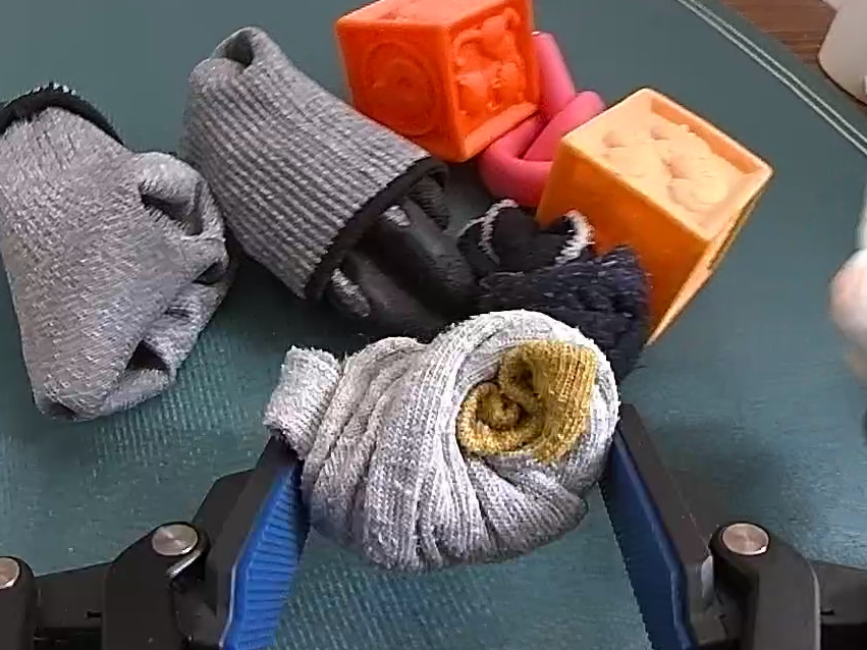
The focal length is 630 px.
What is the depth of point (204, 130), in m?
0.182
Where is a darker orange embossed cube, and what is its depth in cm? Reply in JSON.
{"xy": [437, 59], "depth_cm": 20.4}
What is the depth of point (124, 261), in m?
0.135
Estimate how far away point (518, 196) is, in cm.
22.0
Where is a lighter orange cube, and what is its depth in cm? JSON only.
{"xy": [657, 183], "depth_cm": 17.8}
